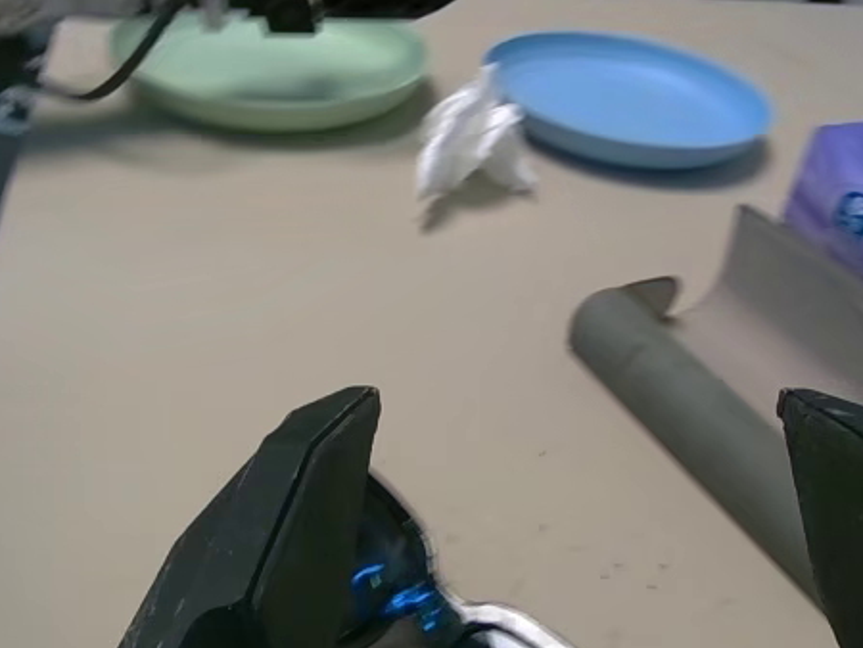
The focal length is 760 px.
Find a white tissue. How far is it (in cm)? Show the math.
Pixel: (472, 129)
Opposite edges: (422, 134), (520, 127)
Size in pixels = √((520 − 422)² + (134 − 127)²) = 98 px
Actual size ≈ 5.0 cm
Distance from the camera = focal length × actual size ÷ size in pixels = 760 × 5.0 ÷ 98 = 38.8 cm
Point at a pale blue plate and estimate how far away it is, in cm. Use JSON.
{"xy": [629, 100], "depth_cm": 51.5}
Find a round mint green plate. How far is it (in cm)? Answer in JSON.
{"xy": [246, 79], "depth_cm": 46.1}
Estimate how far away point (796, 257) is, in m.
0.300
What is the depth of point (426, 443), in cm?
25.7
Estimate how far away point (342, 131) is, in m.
0.427
